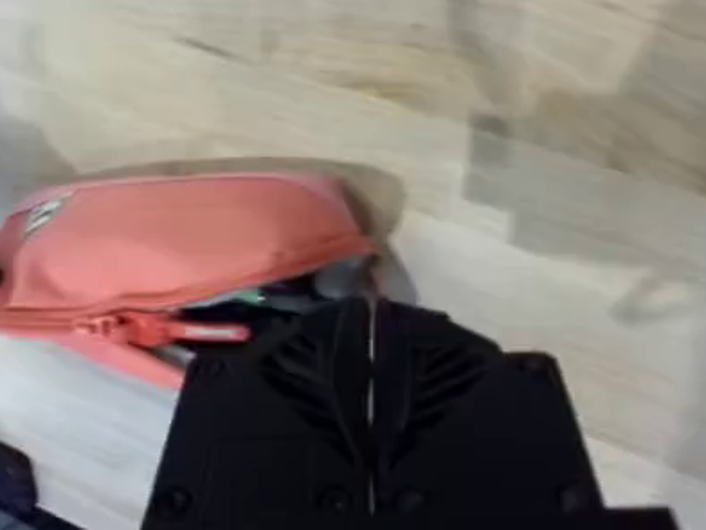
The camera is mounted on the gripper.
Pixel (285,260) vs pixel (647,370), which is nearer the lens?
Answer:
Pixel (285,260)
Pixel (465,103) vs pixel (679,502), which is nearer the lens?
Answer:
Pixel (465,103)
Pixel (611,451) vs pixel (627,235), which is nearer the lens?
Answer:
Pixel (627,235)
